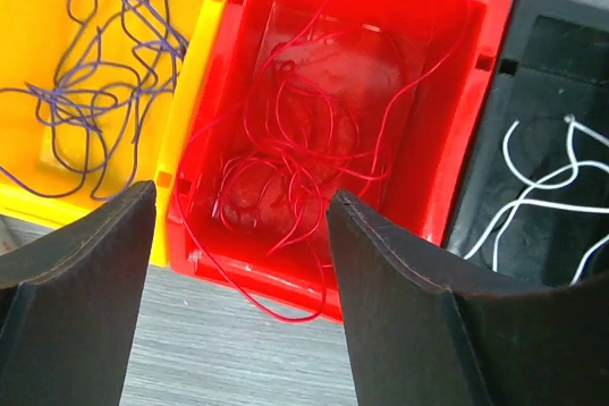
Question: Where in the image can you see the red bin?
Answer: (x=473, y=19)

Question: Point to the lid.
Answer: Not in view

